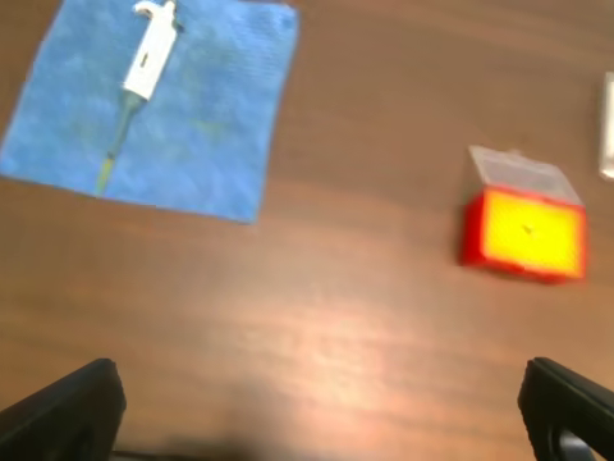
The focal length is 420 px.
How far left or right of the fingertips is the blue cloth at pixel [193, 159]?
A. 16 cm left
B. 16 cm right
A. 16 cm left
how far forward must the claw go to be level with the blue cloth at pixel [193, 159]
A. 84 cm
B. 39 cm
B. 39 cm
